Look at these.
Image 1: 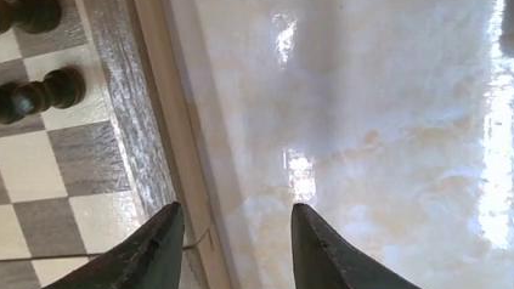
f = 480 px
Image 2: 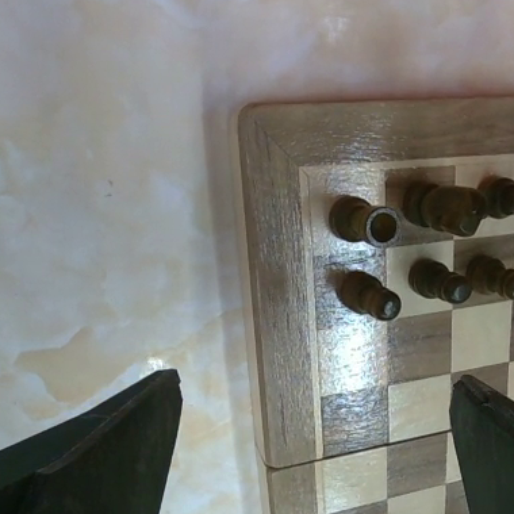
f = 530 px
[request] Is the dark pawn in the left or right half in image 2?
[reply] right
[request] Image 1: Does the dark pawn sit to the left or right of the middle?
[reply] left
